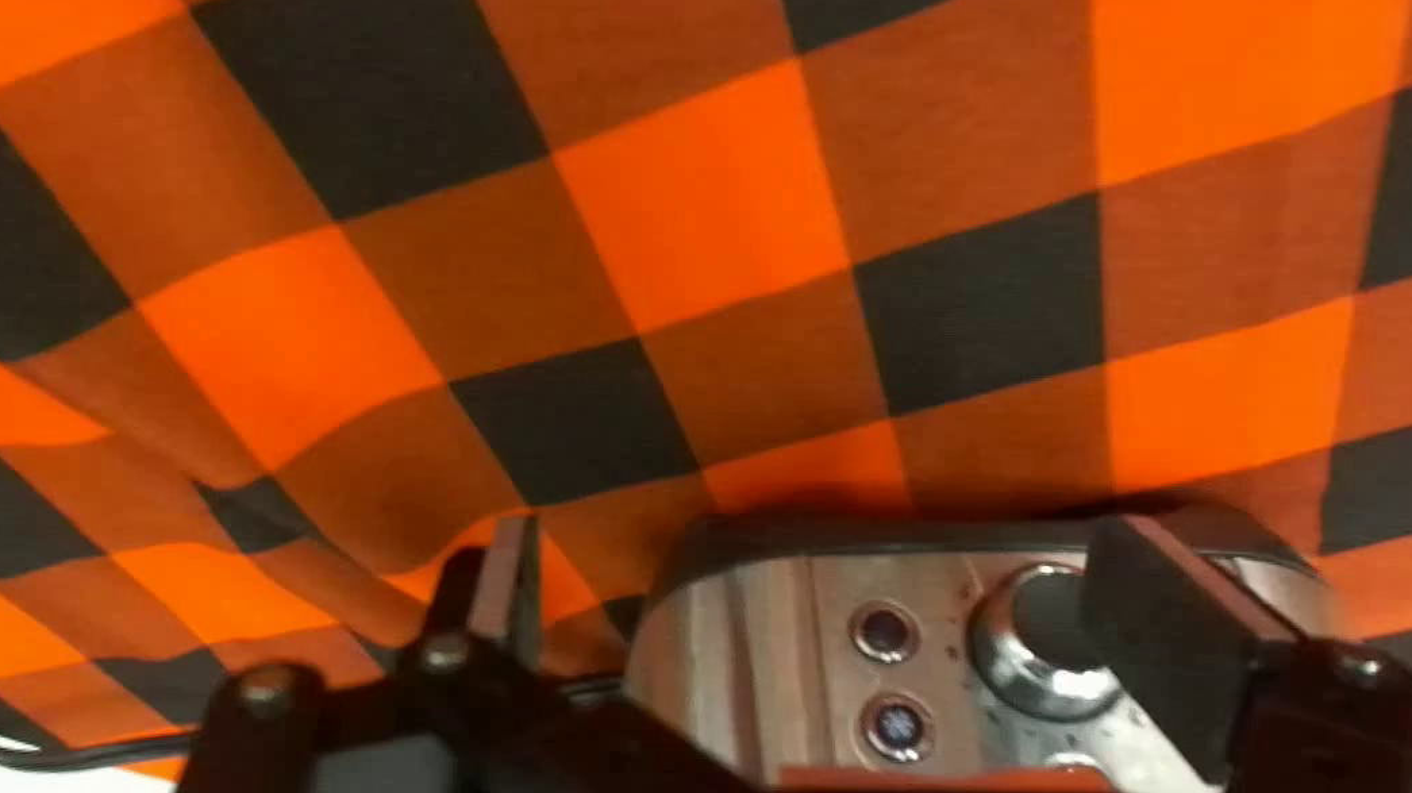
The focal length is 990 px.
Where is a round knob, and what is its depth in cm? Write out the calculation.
Location: (1037, 662)
Edge pixels: (1012, 576), (1064, 721)
Size in the image = √((1064 - 1012)² + (721 - 576)²) = 154 px
Physical size ≈ 2.8 cm
Depth = focal length × physical size / size in the image = 990 × 2.8 / 154 = 18.0 cm
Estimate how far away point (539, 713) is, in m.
0.103
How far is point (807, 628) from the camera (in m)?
0.200
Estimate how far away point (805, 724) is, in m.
0.191
